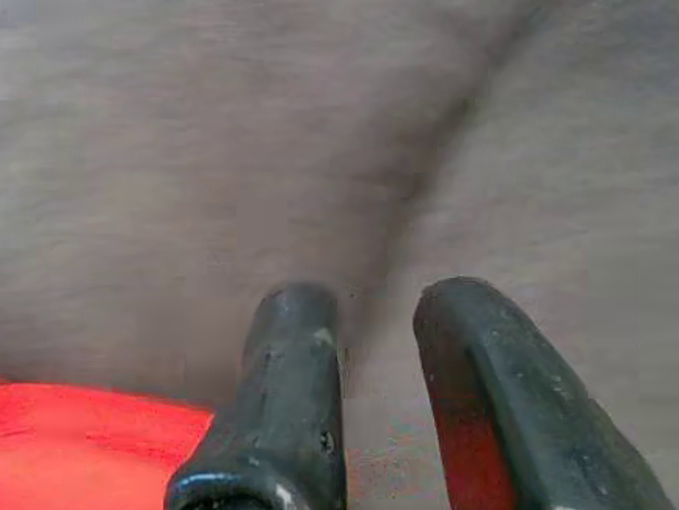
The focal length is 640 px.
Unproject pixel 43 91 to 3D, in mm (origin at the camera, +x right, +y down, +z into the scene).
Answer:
(-115, -63, 236)

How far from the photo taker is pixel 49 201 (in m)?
0.213

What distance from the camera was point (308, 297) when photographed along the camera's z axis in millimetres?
91

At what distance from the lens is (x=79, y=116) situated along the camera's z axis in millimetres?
228

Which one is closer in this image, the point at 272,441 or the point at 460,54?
the point at 272,441

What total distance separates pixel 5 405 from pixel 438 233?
0.184m

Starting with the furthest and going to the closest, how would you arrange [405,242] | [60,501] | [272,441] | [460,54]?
[460,54] > [405,242] > [60,501] > [272,441]

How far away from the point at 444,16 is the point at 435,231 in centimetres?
10.8

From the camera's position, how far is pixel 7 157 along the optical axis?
0.222m

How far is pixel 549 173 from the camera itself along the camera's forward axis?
0.990 feet

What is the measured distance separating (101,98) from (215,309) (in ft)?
0.309

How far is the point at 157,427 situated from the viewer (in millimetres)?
186

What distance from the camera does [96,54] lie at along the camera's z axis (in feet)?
0.803

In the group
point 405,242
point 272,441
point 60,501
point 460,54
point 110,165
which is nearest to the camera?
point 272,441

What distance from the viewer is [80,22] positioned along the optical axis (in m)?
0.256

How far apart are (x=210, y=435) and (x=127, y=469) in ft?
0.418

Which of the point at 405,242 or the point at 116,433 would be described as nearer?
the point at 116,433

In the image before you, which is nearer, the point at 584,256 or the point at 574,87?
the point at 584,256

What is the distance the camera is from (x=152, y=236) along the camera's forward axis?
211 mm

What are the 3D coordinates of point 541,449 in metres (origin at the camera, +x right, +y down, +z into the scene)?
(0.019, 0.019, 0.063)

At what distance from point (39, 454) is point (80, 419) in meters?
0.015

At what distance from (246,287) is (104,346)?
51 millimetres

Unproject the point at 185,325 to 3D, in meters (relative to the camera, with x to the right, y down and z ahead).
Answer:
(-0.052, 0.024, 0.208)
